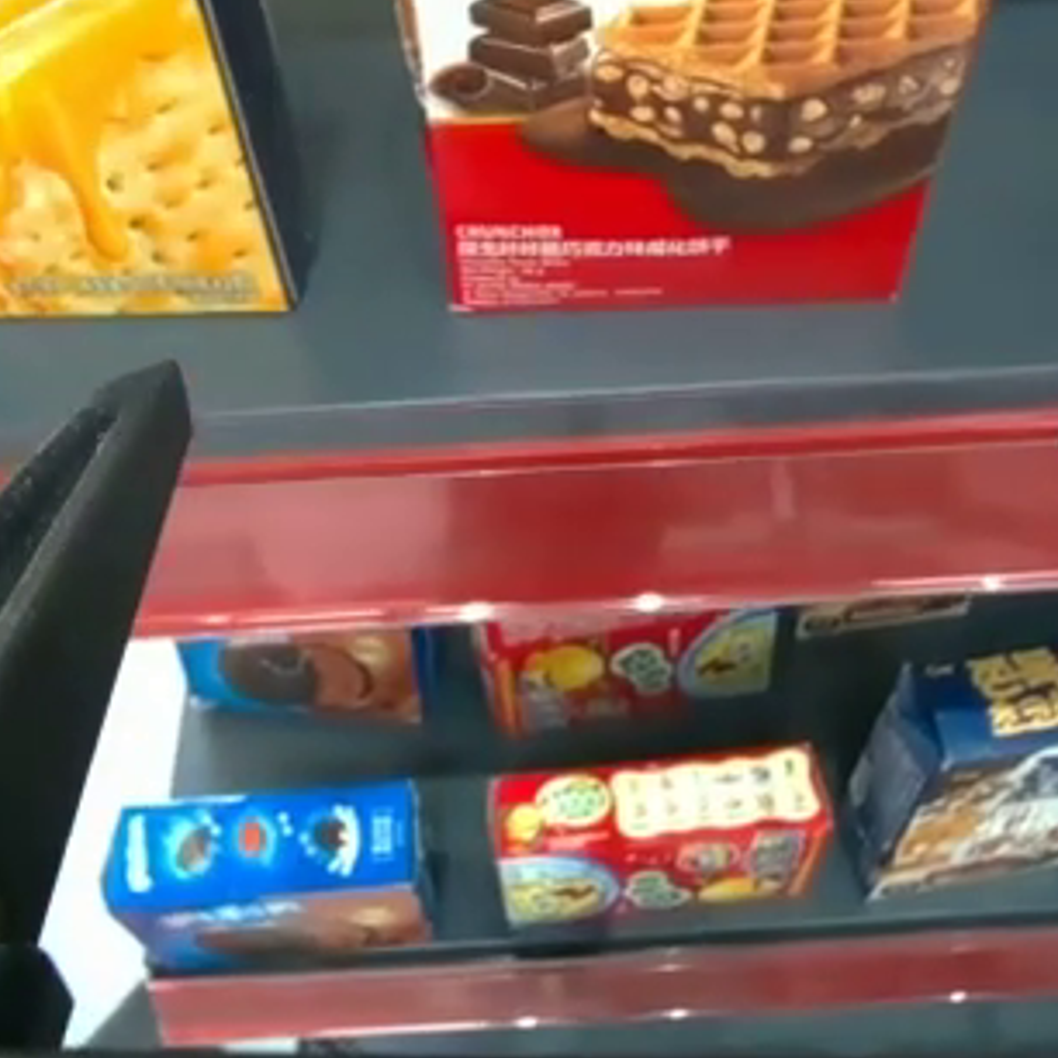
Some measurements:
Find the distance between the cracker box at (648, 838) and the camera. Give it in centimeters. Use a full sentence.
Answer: From the viewpoint of this photo, the cracker box at (648, 838) is 49.5 cm away.
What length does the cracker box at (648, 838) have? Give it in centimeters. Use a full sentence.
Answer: Measured along its longest side, the cracker box at (648, 838) is about 14.6 cm.
